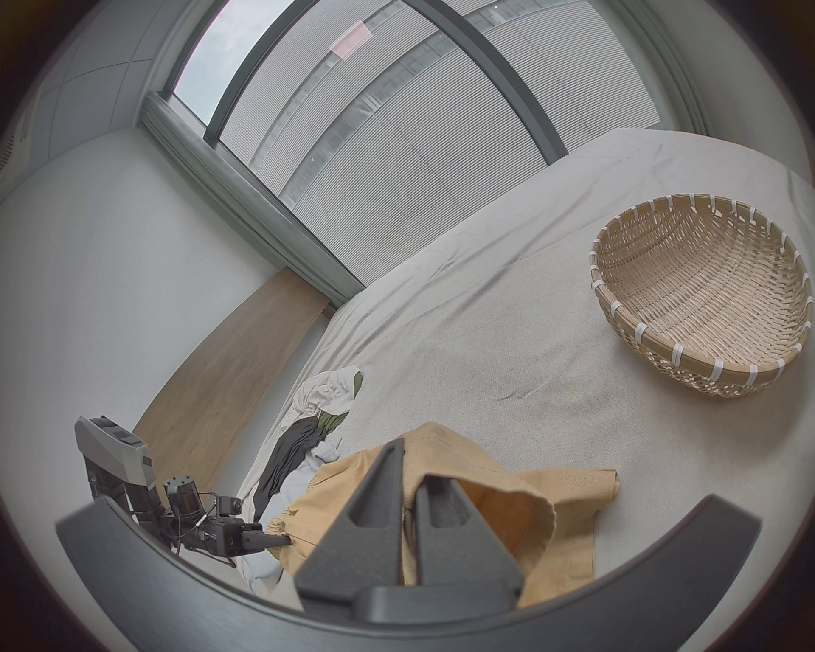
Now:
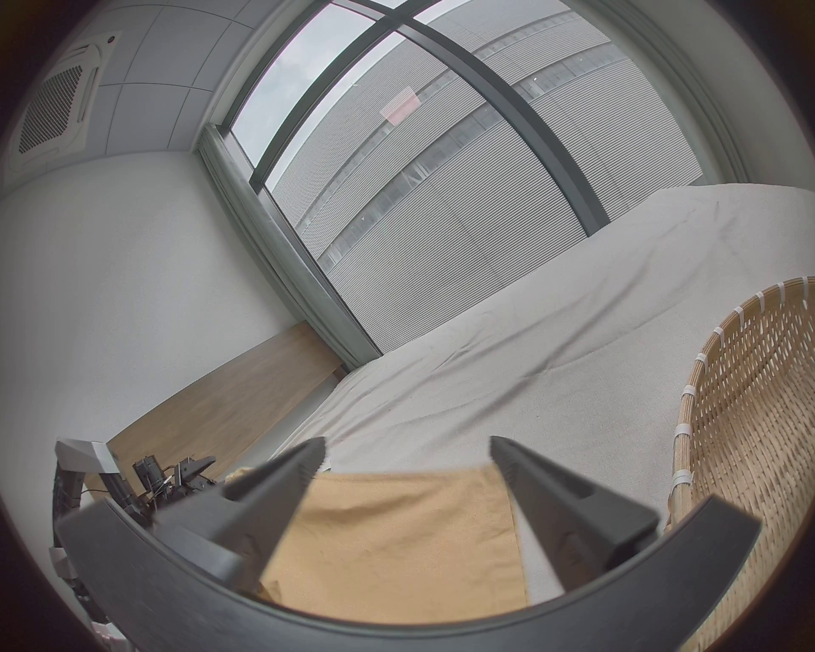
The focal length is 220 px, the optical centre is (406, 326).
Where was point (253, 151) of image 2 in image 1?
[202, 109]
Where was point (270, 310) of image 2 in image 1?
[250, 264]
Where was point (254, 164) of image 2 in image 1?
[205, 122]
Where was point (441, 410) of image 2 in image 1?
[444, 302]
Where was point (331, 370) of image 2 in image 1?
[320, 309]
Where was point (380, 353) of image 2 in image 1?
[363, 284]
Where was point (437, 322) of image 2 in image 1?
[414, 249]
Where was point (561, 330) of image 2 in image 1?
[526, 236]
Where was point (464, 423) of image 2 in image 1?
[466, 303]
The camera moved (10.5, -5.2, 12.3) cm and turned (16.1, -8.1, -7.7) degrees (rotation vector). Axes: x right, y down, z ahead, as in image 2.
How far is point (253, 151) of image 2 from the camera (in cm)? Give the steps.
In image 1: (202, 109)
Lens distortion: too large to triangulate
Estimated depth ≈ 126.0 cm
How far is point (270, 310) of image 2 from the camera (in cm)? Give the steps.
In image 1: (250, 264)
Lens distortion: too large to triangulate
Estimated depth ≈ 130.7 cm
